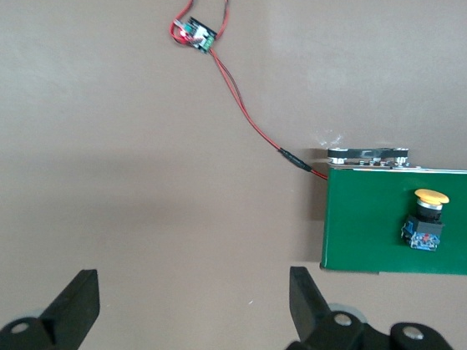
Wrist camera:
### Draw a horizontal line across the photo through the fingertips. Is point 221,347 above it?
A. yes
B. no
B

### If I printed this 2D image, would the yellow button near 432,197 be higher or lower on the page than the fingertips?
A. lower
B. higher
B

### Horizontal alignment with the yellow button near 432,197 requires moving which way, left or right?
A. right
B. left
A

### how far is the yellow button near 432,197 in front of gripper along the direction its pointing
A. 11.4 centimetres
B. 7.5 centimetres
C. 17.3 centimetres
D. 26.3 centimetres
D

